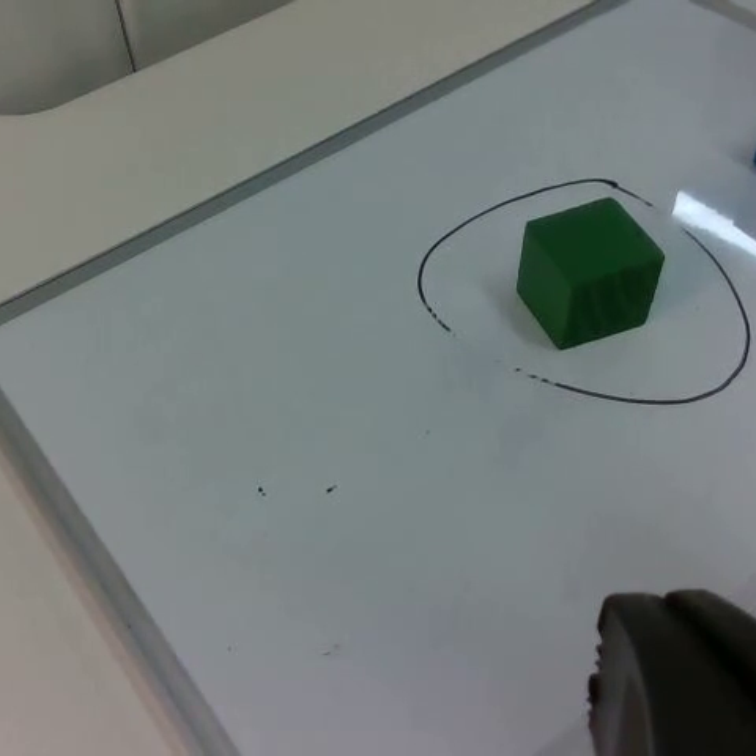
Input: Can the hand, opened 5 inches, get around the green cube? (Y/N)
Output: Y.
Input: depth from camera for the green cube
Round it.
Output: 18 inches.
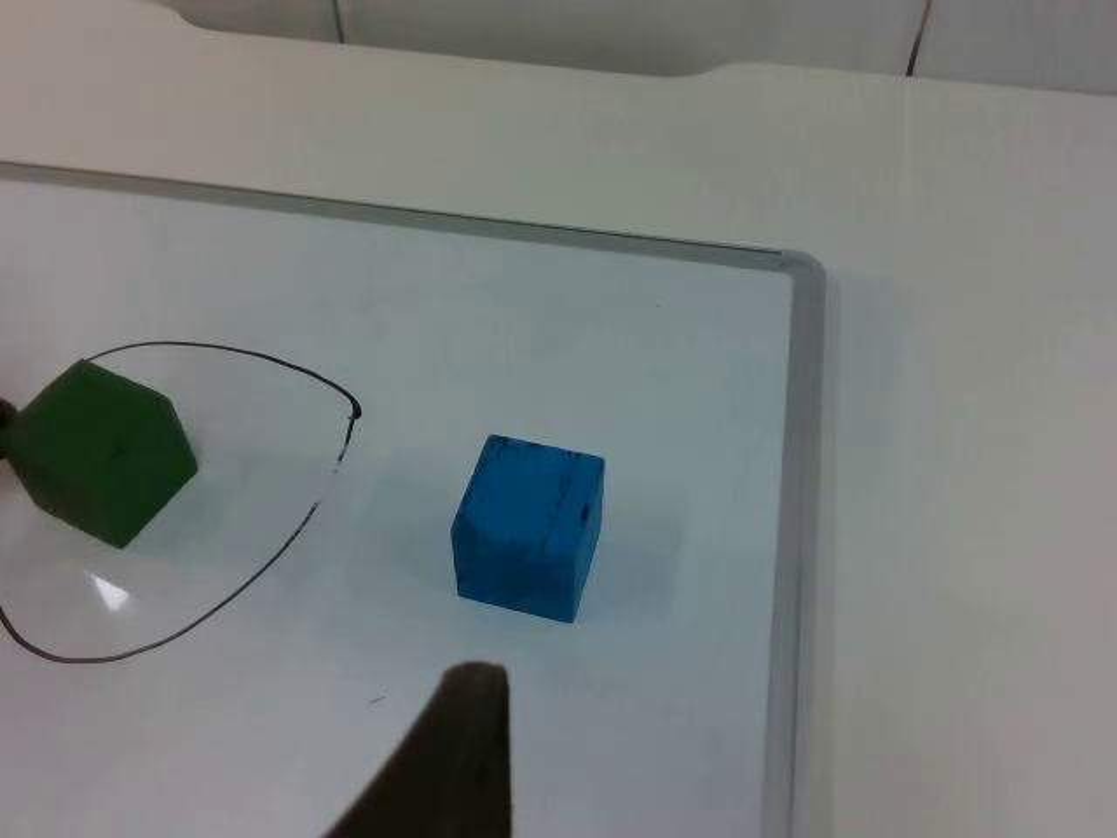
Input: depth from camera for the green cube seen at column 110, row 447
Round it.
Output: 16 inches.
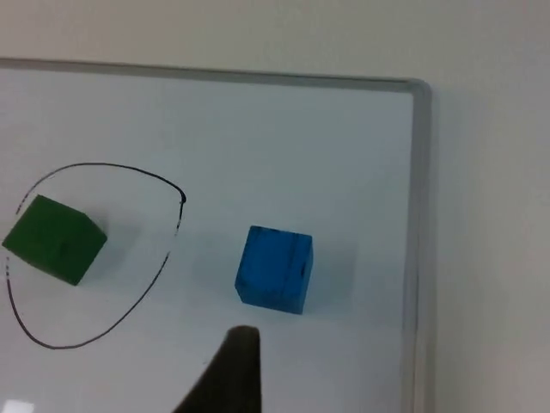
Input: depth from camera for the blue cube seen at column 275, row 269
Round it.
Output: 15 inches.
